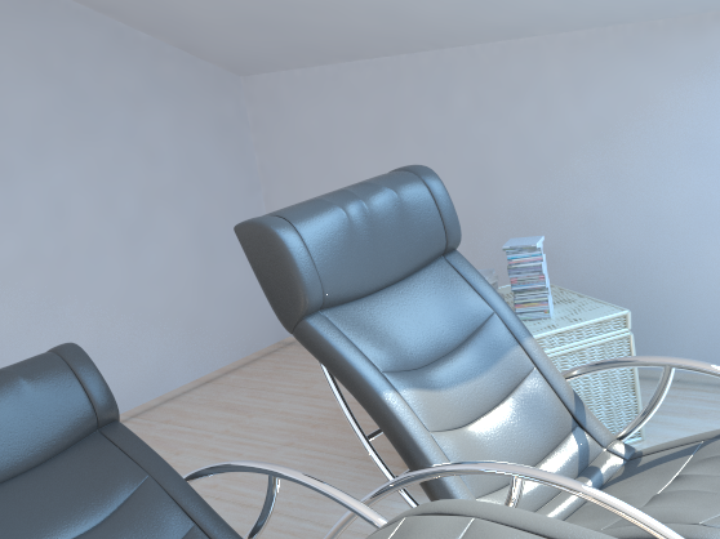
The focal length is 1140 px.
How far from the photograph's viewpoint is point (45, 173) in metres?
5.19

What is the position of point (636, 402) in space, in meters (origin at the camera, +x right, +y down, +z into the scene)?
(1.03, 0.50, 4.30)

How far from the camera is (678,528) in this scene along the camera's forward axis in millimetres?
2506

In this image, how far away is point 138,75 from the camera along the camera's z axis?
219 inches

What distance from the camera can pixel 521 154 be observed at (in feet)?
16.6

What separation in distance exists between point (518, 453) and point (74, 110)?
120 inches

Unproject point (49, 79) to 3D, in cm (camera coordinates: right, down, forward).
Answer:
(-142, -87, 519)

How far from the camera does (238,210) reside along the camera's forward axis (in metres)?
6.09

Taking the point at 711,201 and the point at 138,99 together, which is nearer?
the point at 711,201

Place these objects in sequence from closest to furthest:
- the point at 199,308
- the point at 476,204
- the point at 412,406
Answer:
the point at 412,406
the point at 476,204
the point at 199,308

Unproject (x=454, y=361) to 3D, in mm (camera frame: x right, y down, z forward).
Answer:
(267, 260, 3249)

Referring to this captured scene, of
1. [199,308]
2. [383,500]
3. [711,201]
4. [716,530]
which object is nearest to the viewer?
[716,530]

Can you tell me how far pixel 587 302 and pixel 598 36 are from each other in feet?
3.60

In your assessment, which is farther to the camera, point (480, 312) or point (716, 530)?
point (480, 312)

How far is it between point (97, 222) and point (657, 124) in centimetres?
259

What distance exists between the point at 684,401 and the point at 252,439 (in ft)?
6.00

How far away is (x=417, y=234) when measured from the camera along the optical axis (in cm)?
339

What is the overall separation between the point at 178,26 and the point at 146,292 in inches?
51.4

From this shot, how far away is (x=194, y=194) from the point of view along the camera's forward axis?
5855mm

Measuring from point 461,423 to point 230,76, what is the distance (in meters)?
3.37

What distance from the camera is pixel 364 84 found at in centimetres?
553

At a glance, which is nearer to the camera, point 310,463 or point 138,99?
point 310,463

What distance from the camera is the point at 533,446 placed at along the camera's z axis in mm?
3206
